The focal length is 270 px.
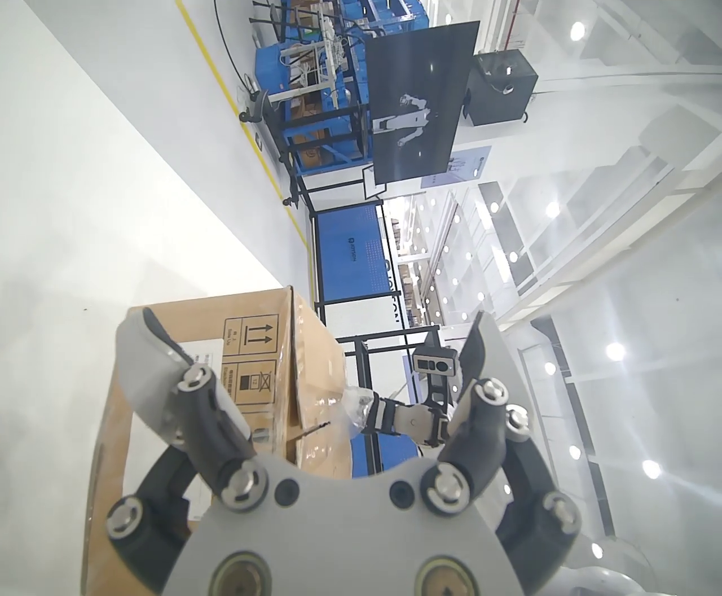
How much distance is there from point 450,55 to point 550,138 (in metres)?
2.19

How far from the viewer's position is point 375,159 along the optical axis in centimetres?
268.9

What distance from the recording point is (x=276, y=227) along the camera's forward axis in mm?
2567

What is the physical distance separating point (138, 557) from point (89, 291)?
0.792 feet

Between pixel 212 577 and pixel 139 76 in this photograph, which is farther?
pixel 139 76

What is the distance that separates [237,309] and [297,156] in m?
3.34

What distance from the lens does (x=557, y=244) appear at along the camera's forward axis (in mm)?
4438

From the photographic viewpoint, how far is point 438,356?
410 mm

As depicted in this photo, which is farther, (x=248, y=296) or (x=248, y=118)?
(x=248, y=118)

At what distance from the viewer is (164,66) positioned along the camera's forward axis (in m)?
1.24

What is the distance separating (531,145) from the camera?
325.1cm

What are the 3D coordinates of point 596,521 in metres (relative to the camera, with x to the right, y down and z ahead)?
(3.752, 3.253, 3.590)

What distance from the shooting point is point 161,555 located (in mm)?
59

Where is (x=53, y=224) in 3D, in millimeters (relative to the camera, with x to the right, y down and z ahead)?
(-223, -60, 190)

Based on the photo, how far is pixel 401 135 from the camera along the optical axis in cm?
247.7

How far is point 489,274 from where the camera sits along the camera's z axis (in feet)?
17.50

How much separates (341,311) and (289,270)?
1.01 meters

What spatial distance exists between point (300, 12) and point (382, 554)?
4.54 meters

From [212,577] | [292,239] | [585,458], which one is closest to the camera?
[212,577]

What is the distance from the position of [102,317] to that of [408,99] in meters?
2.71

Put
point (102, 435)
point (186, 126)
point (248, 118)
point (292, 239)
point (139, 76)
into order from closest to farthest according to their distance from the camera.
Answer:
point (102, 435) → point (139, 76) → point (186, 126) → point (248, 118) → point (292, 239)

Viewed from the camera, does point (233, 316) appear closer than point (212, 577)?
No

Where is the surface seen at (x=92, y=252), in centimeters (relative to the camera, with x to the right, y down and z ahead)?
(-21.9, -4.4, 22.3)
